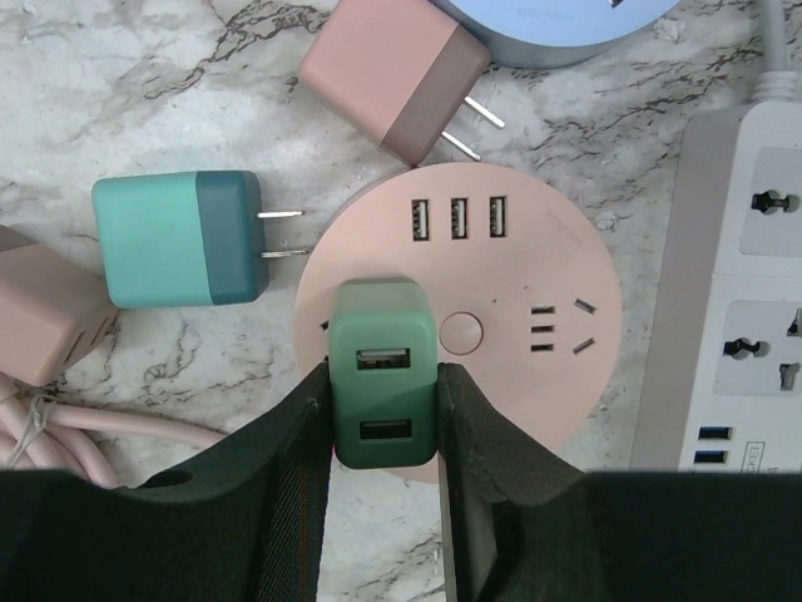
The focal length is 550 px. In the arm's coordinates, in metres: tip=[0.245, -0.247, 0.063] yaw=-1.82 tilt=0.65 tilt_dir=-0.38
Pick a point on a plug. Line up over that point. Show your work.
Plug: pixel (381, 325)
Where the gripper would land: (388, 375)
Gap right in the picture ≈ -0.003 m
Gap up in the picture ≈ 0.020 m
Picture right, in the arm's axes = (cos(yaw), sin(yaw)) = (cos(-1.82), sin(-1.82)) = (-0.247, -0.969)
Picture up, in the arm's axes = (-sin(yaw), cos(yaw)) = (0.969, -0.247)
Move = gap right × picture right + gap up × picture up = -0.003 × (-0.247, -0.969) + 0.020 × (0.969, -0.247) = (0.020, -0.002) m
Goal = tip + move = (0.245, -0.247) + (0.020, -0.002) = (0.265, -0.249) m
Distance to move = √(0.020² + (-0.002)²) = 0.02010 m
Lined up before moving (within 0.02 m)? 0.02010 ≥ 0.02, so no
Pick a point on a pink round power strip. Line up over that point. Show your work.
Pink round power strip: pixel (463, 226)
Where the gripper would land: (388, 375)
Gap right in the picture ≈ 0.024 m
Gap up in the picture ≈ 0.038 m
Picture right, in the arm's axes = (cos(yaw), sin(yaw)) = (cos(-1.82), sin(-1.82)) = (-0.247, -0.969)
Picture up, in the arm's axes = (-sin(yaw), cos(yaw)) = (0.969, -0.247)
Move = gap right × picture right + gap up × picture up = 0.024 × (-0.247, -0.969) + 0.038 × (0.969, -0.247) = (0.031, -0.033) m
Goal = tip + move = (0.245, -0.247) + (0.031, -0.033) = (0.276, -0.280) m
Distance to move = √(0.031² + (-0.033)²) = 0.045 m
Lined up before moving (within 0.02 m)? 0.045 ≥ 0.02, so no
